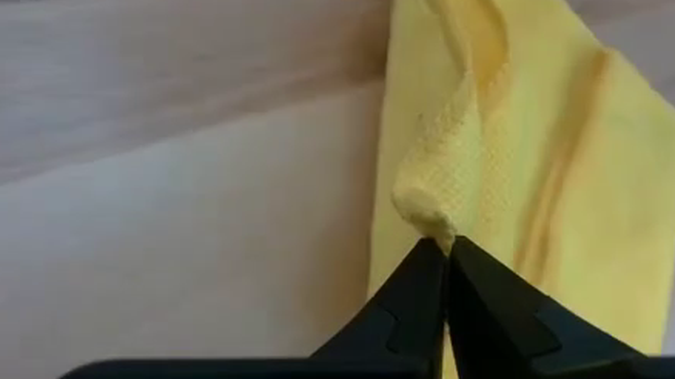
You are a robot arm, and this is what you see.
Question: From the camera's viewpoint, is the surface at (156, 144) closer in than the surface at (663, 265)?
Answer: yes

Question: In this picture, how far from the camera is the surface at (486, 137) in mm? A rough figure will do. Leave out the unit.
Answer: 185

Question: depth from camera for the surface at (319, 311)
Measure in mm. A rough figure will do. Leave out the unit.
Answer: 160

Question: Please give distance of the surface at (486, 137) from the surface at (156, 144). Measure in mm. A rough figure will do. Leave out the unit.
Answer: 114

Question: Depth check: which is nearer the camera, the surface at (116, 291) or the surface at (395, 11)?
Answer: surface at (116, 291)

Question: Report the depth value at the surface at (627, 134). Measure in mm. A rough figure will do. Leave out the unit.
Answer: 233

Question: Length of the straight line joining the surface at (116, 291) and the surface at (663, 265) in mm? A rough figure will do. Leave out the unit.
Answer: 241

